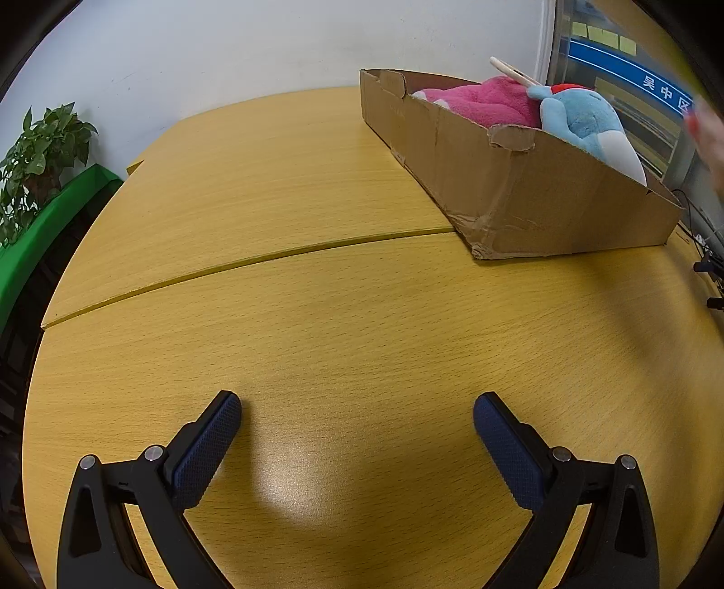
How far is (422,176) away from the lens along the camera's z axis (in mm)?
214

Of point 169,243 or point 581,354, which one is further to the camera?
point 169,243

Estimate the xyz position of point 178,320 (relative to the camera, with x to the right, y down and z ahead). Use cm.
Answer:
(-11.3, 0.5, 14.8)

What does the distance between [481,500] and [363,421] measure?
66mm

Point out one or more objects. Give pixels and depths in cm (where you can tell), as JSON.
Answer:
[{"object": "wood-grain table", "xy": [271, 204], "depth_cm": 21.7}, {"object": "blue-white plush", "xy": [588, 127]}, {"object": "fuzzy pink plush", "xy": [484, 102]}]

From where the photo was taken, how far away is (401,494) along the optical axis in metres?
0.097

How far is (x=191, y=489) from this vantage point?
0.060 m

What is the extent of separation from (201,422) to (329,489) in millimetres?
58

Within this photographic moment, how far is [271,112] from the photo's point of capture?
0.458 m

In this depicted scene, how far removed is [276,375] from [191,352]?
0.055 meters

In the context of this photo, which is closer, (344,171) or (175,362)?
(175,362)

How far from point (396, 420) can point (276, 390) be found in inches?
2.27

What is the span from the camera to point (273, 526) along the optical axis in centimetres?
8.7

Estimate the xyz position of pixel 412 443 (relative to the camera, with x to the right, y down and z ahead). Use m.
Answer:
(0.023, 0.057, 0.110)

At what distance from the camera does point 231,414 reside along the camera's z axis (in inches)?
3.92

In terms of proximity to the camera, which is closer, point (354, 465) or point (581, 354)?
point (354, 465)

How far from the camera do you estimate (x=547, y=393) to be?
0.394ft

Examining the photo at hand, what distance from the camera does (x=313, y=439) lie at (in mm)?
112
